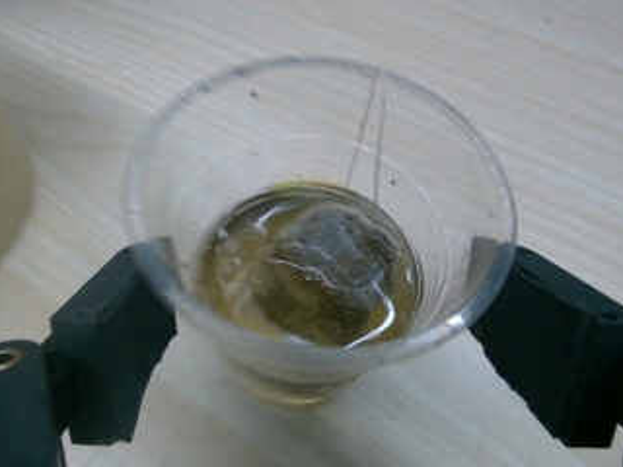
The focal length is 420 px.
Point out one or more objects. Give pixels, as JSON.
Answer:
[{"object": "clear plastic cup", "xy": [318, 224]}, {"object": "soaked teabag", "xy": [322, 267]}]

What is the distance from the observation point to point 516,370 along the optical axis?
0.083 m

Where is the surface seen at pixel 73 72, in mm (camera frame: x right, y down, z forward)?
(-134, -90, 227)

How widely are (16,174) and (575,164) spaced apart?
264mm

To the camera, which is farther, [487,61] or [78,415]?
[487,61]

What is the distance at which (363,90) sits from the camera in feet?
0.287

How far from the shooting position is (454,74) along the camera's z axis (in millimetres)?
254

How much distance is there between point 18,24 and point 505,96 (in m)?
0.294

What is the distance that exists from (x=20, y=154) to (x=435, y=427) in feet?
0.670

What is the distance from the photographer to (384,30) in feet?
0.893

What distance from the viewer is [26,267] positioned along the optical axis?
16.3 cm

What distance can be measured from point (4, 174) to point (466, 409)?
0.199 metres

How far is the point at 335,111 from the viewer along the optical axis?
9.1 centimetres

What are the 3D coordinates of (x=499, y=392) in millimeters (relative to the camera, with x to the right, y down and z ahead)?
(67, 57, 157)

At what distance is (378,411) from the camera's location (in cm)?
14.9

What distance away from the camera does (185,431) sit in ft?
0.454

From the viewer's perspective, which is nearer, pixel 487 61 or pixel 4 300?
pixel 4 300

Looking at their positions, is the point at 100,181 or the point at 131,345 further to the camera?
the point at 100,181
